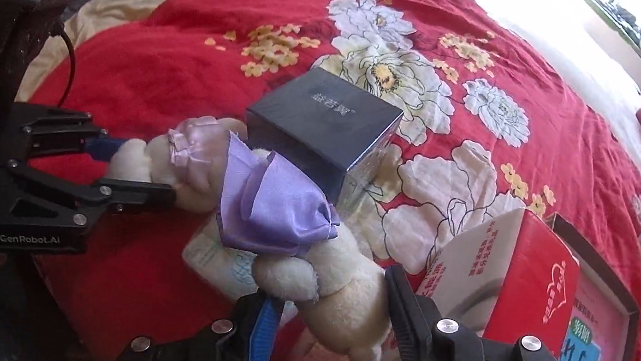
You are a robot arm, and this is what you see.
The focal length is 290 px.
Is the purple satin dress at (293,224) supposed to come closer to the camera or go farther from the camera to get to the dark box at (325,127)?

farther

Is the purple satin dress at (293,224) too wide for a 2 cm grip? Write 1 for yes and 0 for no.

1

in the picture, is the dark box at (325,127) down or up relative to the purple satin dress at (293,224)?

up

